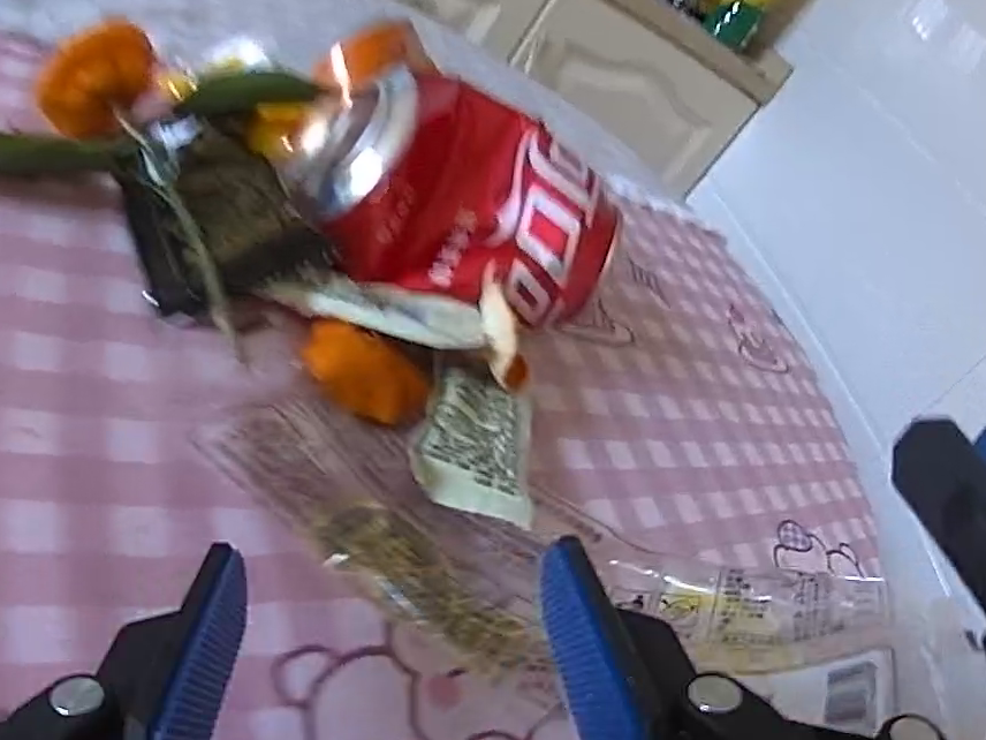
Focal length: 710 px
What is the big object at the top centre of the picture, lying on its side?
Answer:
A red drink can
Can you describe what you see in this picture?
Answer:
A red drink can, orange peel-like pieces, packets and clear plastic wrappers lie on a pink-and-white checked tablecloth, with blue-and-black gripper fingers in the foreground.
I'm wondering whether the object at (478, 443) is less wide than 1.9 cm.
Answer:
Nope.
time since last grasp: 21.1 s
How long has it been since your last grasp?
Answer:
It has been 21.1 seconds since my last grasp.
